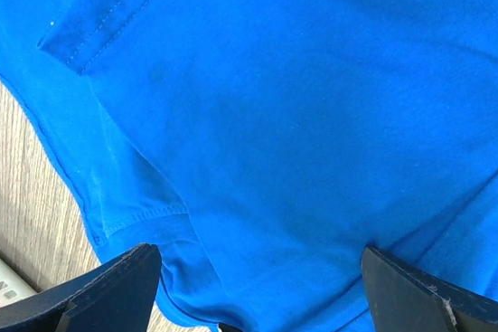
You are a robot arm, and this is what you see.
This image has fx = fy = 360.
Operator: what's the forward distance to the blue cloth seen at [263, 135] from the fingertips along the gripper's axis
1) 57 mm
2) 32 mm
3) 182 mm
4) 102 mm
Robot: 2) 32 mm
